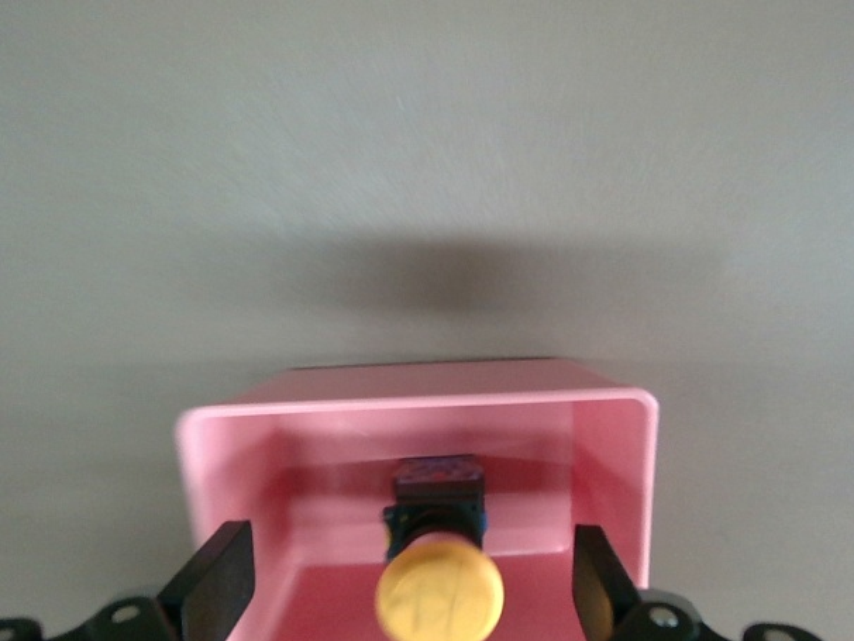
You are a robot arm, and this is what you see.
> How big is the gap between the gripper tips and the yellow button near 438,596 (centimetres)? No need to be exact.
2 centimetres
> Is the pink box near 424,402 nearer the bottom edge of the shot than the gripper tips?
No
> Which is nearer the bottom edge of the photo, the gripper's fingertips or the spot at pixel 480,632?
The spot at pixel 480,632
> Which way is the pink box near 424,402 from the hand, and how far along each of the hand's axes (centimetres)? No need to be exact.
Right: 0 centimetres, up: 4 centimetres, forward: 1 centimetre
